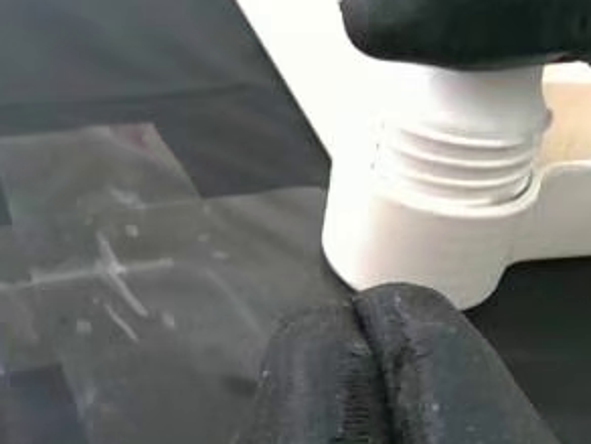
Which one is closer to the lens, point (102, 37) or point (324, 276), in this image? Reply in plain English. Point (324, 276) is closer to the camera.
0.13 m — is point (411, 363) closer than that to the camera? yes
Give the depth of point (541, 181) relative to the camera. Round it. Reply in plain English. Its depth is about 0.20 m.
